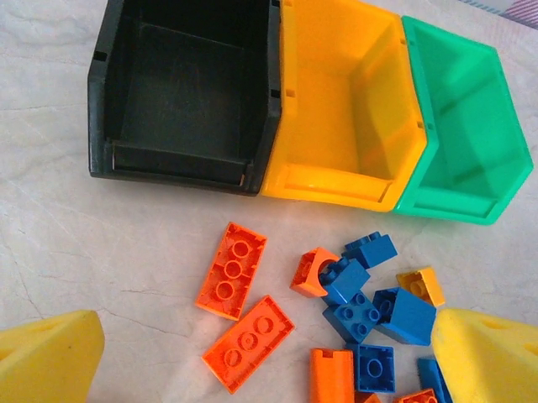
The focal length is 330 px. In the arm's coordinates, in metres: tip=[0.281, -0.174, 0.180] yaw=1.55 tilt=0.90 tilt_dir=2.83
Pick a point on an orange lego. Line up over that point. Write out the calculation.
Orange lego: at (224, 290)
Where the gripper would land: (187, 335)
Offset right in the picture ~ 0.022 m
Offset up in the picture ~ 0.030 m
Picture right, in the arm's axes = (cos(yaw), sin(yaw)) = (cos(1.55), sin(1.55)) = (0.021, 1.000)
Picture up, in the arm's axes = (-sin(yaw), cos(yaw)) = (-1.000, 0.021)
Move = offset right * picture right + offset up * picture up = 0.022 * (0.021, 1.000) + 0.030 * (-1.000, 0.021) = (-0.030, 0.023) m
Goal = tip + move = (0.281, -0.174) + (-0.030, 0.023) = (0.251, -0.151) m
Length of the move = sqrt((-0.030)**2 + 0.023**2) = 0.038 m
Already lined up (within 0.02 m)? 0.038 >= 0.02, so no
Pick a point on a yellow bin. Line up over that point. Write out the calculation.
Yellow bin: at (350, 142)
Where the gripper would land: (187, 335)
Offset right in the picture ~ 0.146 m
Offset up in the picture ~ 0.182 m
Picture right, in the arm's axes = (cos(yaw), sin(yaw)) = (cos(1.55), sin(1.55)) = (0.021, 1.000)
Picture up, in the arm's axes = (-sin(yaw), cos(yaw)) = (-1.000, 0.021)
Move = offset right * picture right + offset up * picture up = 0.146 * (0.021, 1.000) + 0.182 * (-1.000, 0.021) = (-0.179, 0.150) m
Goal = tip + move = (0.281, -0.174) + (-0.179, 0.150) = (0.102, -0.024) m
Length of the move = sqrt((-0.179)**2 + 0.150**2) = 0.234 m
Already lined up (within 0.02 m)? 0.234 >= 0.02, so no
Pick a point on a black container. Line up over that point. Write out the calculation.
Black container: at (183, 77)
Where the gripper would land: (187, 335)
Offset right in the picture ~ -0.023 m
Offset up in the picture ~ 0.218 m
Picture right, in the arm's axes = (cos(yaw), sin(yaw)) = (cos(1.55), sin(1.55)) = (0.021, 1.000)
Picture up, in the arm's axes = (-sin(yaw), cos(yaw)) = (-1.000, 0.021)
Move = offset right * picture right + offset up * picture up = -0.023 * (0.021, 1.000) + 0.218 * (-1.000, 0.021) = (-0.218, -0.018) m
Goal = tip + move = (0.281, -0.174) + (-0.218, -0.018) = (0.063, -0.192) m
Length of the move = sqrt((-0.218)**2 + (-0.018)**2) = 0.219 m
Already lined up (within 0.02 m)? 0.219 >= 0.02, so no
